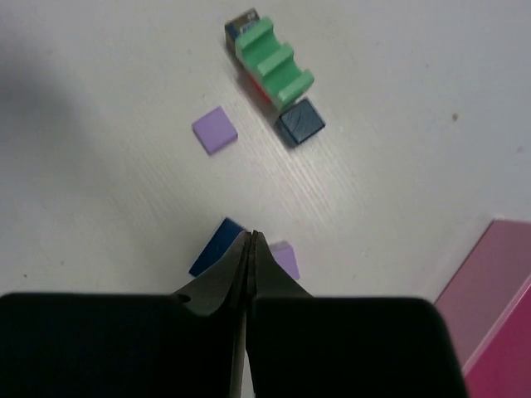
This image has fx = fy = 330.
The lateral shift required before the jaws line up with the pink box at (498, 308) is 186mm right.
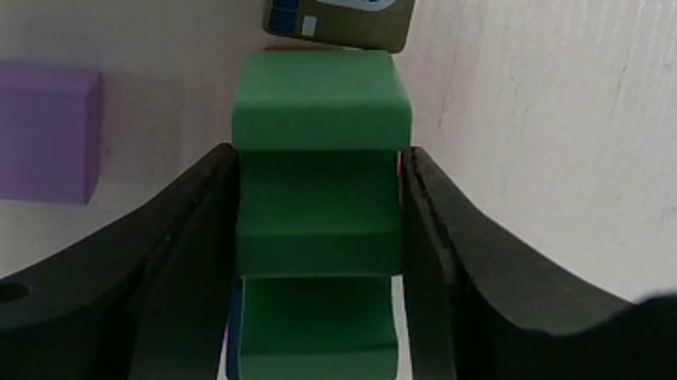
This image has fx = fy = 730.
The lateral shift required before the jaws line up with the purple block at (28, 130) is 67mm left.
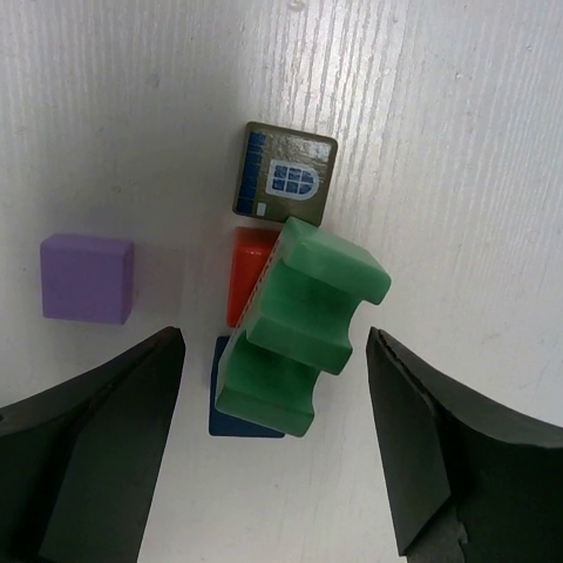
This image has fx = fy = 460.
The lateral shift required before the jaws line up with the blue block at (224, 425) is 20mm left.
